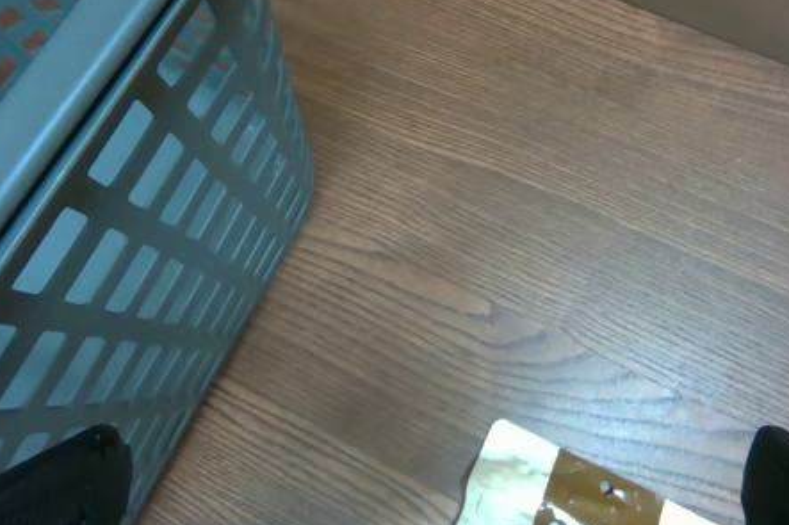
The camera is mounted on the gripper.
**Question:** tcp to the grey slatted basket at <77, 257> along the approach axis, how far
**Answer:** 3.4 inches

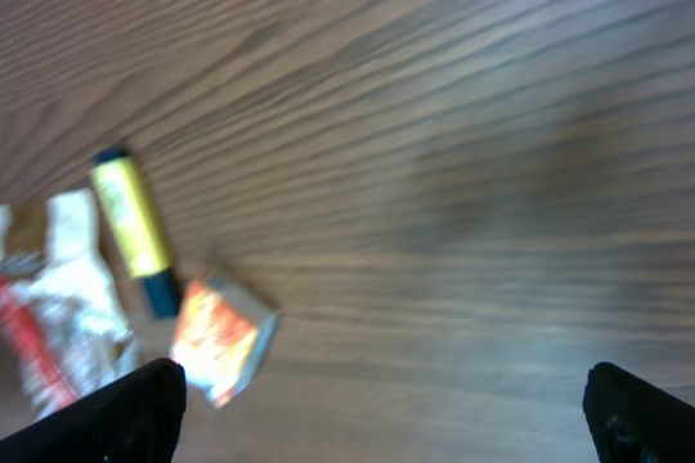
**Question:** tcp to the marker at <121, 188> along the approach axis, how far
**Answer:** 6.8 inches

